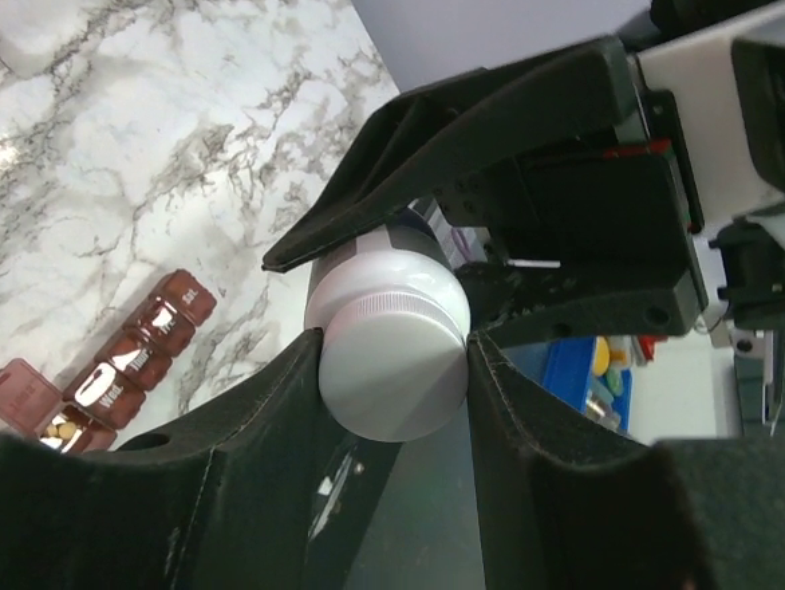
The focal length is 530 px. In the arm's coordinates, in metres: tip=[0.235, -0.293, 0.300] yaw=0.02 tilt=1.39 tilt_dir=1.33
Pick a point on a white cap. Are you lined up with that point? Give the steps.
White cap: pixel (393, 362)
Spot straight below the gripper: (31, 409)
Offset right in the image ~ -0.014 m, after correcting for the viewing angle (in raw pixels, the point is right of the landing spot)
Offset up in the image ~ -0.011 m, after correcting for the viewing angle (in raw pixels, the point is above the landing spot)
Image right, in the arm's axes = (cos(yaw), sin(yaw)) = (cos(0.02), sin(0.02)) = (1.000, 0.020)
Image up, in the arm's axes = (-sin(yaw), cos(yaw)) = (-0.020, 1.000)
Move = offset right * image right + offset up * image up = -0.014 * (1.000, 0.020) + (-0.011) * (-0.020, 1.000) = (-0.014, -0.011) m
Target = tip + move = (0.235, -0.293) + (-0.014, -0.011) = (0.221, -0.304) m
Length of the move = sqrt((-0.014)**2 + (-0.011)**2) = 0.018 m
Lined up (within 0.02 m)? 0.018 < 0.02, so yes
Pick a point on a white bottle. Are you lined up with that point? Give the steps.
White bottle: pixel (386, 298)
Spot straight below the gripper: (31, 409)
Offset right in the image ~ -0.019 m, after correcting for the viewing angle (in raw pixels, the point is right of the landing spot)
Offset up in the image ~ 0.005 m
Image right, in the arm's axes = (cos(yaw), sin(yaw)) = (cos(0.02), sin(0.02)) = (1.000, 0.020)
Image up, in the arm's axes = (-sin(yaw), cos(yaw)) = (-0.020, 1.000)
Move = offset right * image right + offset up * image up = -0.019 * (1.000, 0.020) + 0.005 * (-0.020, 1.000) = (-0.019, 0.005) m
Target = tip + move = (0.235, -0.293) + (-0.019, 0.005) = (0.216, -0.288) m
Length of the move = sqrt((-0.019)**2 + 0.005**2) = 0.01965 m
Lined up (within 0.02 m)? 0.01965 < 0.02, so yes
